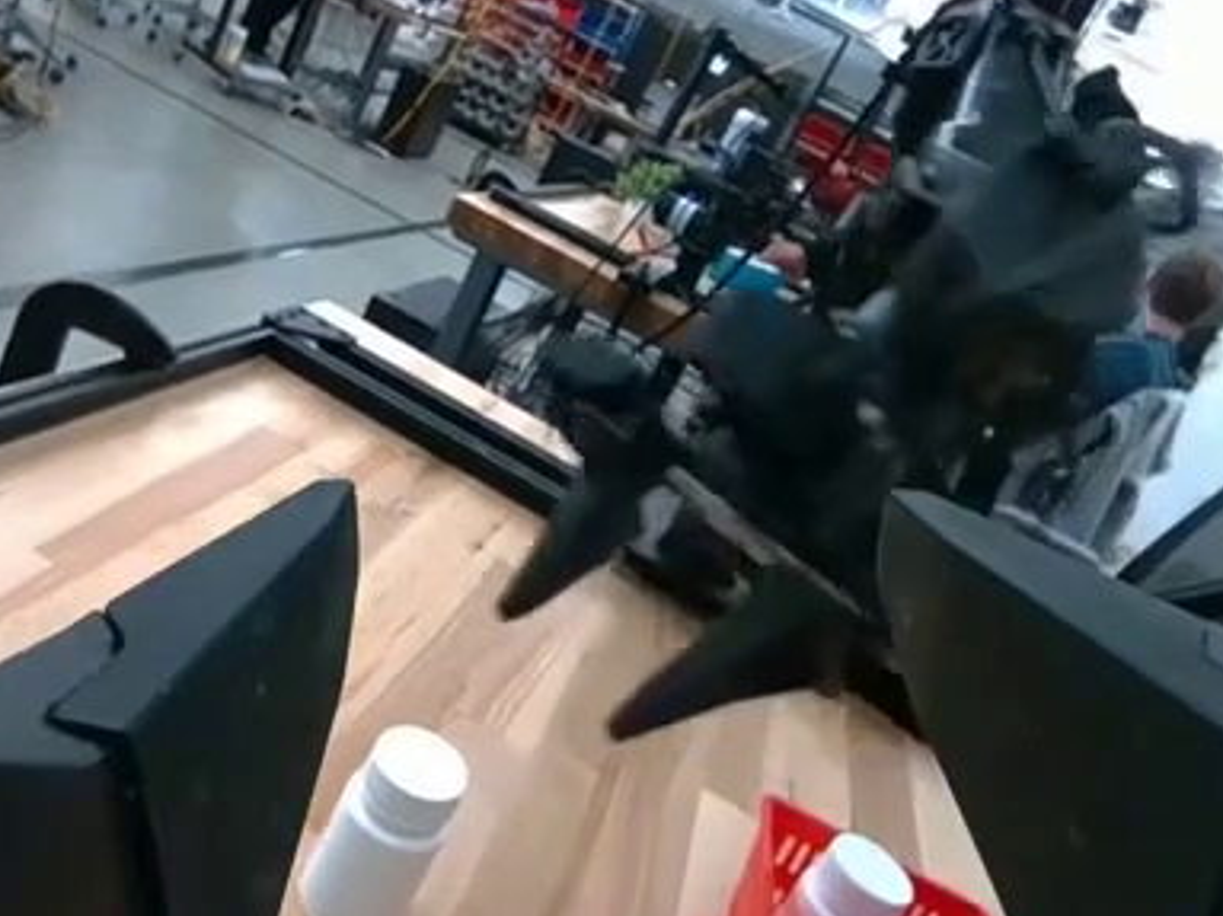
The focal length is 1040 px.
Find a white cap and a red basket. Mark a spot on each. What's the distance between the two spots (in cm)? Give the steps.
White cap: pixel (416, 770), depth ≈ 36.0 cm
Red basket: pixel (793, 837), depth ≈ 45.7 cm
Gap across the image ≈ 17.0 cm
Depth gap = 45.7 - 36.0 = 9.7 cm
Straight-line distance = √(gap across the image² + depth gap²) = √(17.0² + 9.7²) = 19.6 cm
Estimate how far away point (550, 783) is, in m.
0.496
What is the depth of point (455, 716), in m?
0.510
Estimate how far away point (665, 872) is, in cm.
47.6
